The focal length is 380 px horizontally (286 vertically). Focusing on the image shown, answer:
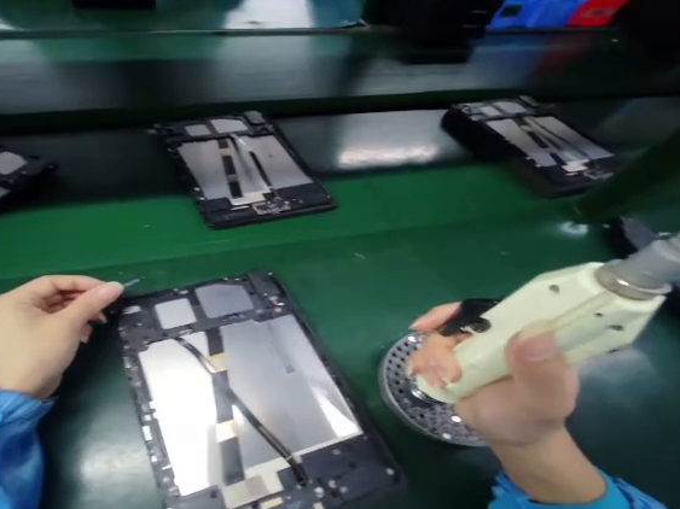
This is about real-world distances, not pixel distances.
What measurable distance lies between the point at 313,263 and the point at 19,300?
0.256 m

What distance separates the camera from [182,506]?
209 millimetres

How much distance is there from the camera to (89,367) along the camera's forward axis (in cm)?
25.9

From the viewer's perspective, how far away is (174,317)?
30.0cm

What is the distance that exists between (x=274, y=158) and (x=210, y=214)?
5.83 inches

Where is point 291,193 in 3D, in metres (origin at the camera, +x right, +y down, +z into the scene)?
(-0.059, -0.093, 0.447)

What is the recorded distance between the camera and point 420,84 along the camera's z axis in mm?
909

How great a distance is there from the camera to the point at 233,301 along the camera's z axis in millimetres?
323

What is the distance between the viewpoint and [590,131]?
4.057ft

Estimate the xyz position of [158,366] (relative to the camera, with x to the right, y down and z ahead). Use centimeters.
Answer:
(-14.2, 11.6, 26.9)

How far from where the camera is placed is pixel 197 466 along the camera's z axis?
0.228m

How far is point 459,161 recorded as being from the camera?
0.563 m

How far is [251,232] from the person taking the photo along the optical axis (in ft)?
1.326

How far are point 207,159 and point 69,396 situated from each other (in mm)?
371

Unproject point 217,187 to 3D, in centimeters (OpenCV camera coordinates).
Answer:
(-14.3, -10.2, 43.2)
